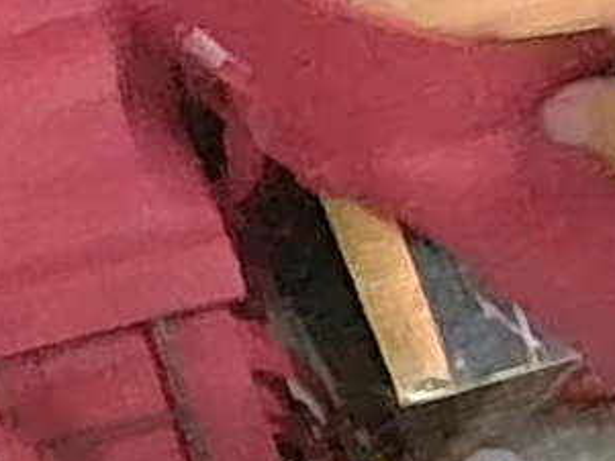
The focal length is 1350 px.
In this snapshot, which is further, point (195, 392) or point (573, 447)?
point (573, 447)

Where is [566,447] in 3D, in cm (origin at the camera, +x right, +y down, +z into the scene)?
(27.3, 23.1, 145.5)

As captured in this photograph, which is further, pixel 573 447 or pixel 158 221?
pixel 573 447

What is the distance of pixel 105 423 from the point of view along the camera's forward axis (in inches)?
29.89

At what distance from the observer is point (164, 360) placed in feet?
2.53

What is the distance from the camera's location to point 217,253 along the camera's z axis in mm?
784

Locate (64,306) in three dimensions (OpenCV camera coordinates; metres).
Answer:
(-0.141, 0.044, 0.775)

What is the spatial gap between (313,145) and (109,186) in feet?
1.89

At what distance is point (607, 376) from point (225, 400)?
88.1 centimetres

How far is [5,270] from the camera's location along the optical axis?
2.550ft

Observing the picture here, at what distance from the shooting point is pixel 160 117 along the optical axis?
807 mm

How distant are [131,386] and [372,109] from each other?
60.3 centimetres

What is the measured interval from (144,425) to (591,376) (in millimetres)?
821

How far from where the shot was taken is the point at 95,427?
759 mm

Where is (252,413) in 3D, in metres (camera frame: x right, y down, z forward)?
(-0.031, 0.103, 0.761)

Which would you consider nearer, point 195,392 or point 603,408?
point 195,392

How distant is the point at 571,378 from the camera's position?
1469 millimetres

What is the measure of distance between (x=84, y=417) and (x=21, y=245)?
108mm

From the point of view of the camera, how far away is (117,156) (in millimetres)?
802

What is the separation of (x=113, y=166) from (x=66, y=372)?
126 mm

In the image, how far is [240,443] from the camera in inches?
29.52
